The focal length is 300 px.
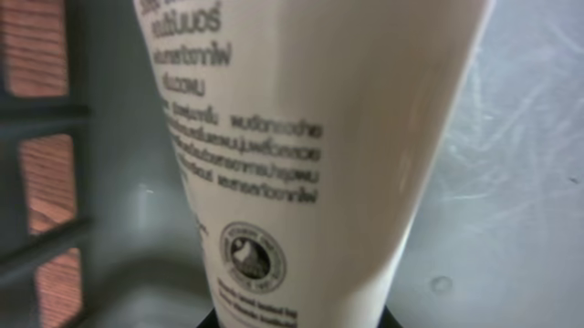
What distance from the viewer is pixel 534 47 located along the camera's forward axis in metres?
0.081

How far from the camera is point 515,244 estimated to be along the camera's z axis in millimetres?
99

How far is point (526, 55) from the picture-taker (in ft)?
0.270

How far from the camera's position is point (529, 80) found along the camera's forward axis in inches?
3.31

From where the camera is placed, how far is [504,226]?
0.098m

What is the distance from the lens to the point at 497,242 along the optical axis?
100 millimetres
